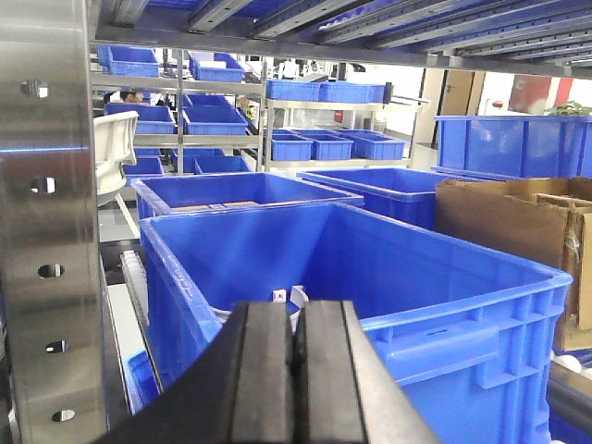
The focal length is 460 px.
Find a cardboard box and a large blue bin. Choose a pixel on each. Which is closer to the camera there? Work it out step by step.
Cardboard box: at (537, 219), depth ≈ 62.6 cm
Large blue bin: at (202, 193), depth ≈ 102.4 cm
Depths: 62.6 < 102.4
Answer: cardboard box
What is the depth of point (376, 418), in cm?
7.2
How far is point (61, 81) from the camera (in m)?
0.228
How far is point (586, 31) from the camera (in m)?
0.900
